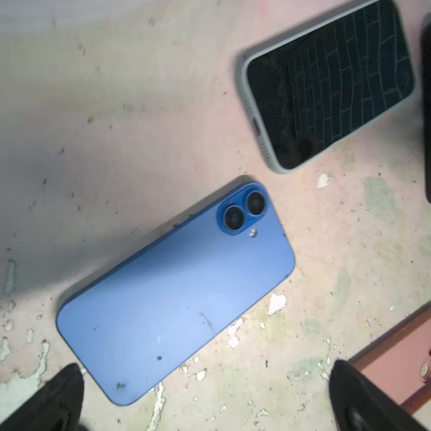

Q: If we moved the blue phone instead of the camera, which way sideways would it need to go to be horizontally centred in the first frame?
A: right
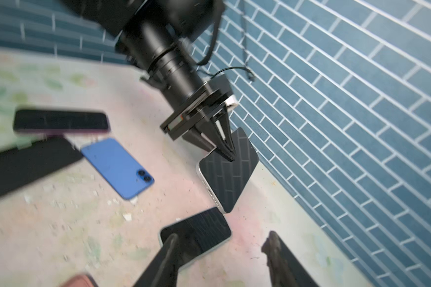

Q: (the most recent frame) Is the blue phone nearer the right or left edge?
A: left
